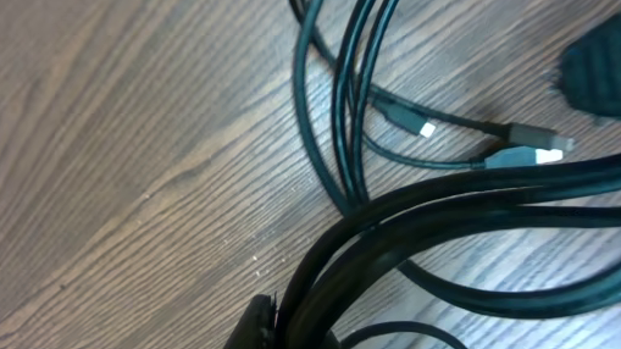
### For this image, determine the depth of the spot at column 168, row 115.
Around 26.9 cm.

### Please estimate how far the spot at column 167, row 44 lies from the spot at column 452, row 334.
Around 26.6 cm, point to point.

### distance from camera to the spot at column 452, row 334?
I'd estimate 25.2 cm.

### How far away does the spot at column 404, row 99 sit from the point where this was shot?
Close to 24.8 cm.

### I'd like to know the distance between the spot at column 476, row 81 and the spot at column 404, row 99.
Roughly 4.3 cm.

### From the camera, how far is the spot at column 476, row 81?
That's 24.3 cm.

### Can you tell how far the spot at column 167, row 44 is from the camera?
It's roughly 26.7 cm from the lens.

